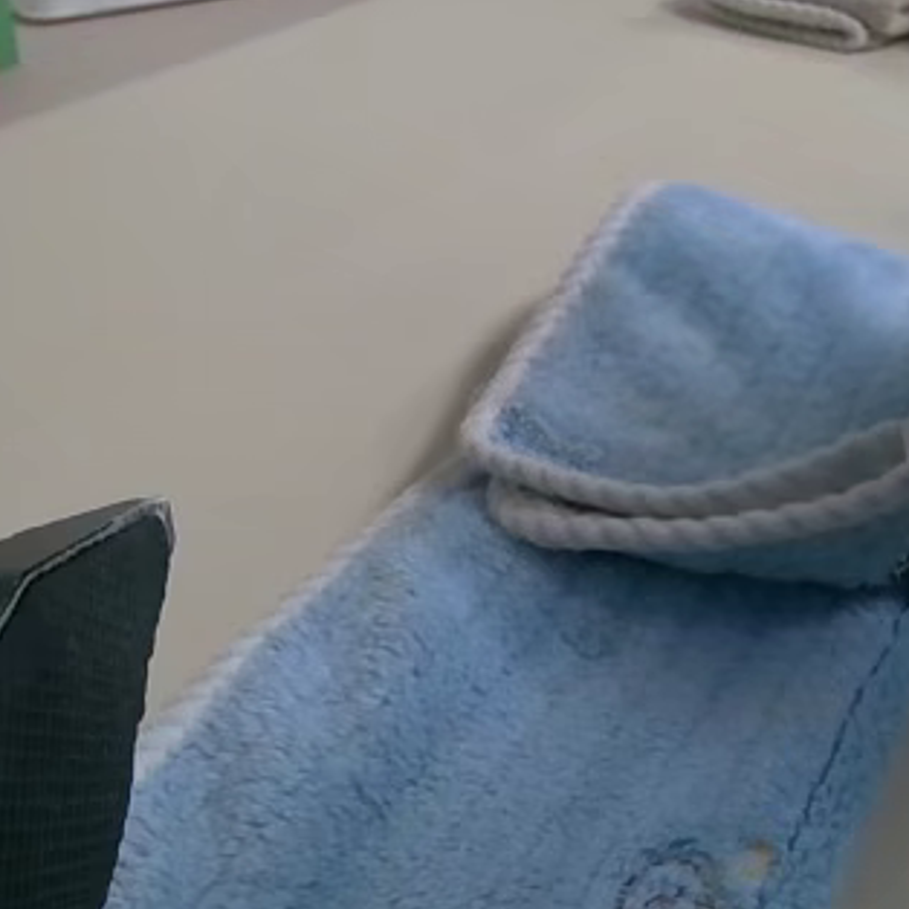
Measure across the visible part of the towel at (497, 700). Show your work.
Actual size ≈ 11.3 cm
Edges: (268, 624), (859, 821)
Apparent size = √((859 − 268)² + (821 − 624)²) = 623 px
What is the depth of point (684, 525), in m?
0.227
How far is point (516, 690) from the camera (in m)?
0.207
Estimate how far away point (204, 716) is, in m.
0.202
